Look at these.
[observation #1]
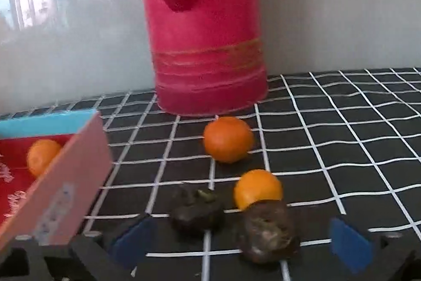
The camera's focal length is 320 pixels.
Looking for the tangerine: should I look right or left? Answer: left
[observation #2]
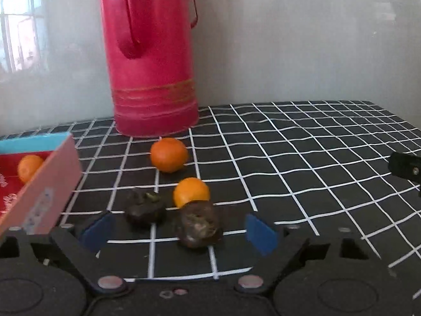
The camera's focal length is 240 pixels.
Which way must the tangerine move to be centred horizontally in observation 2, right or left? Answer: right
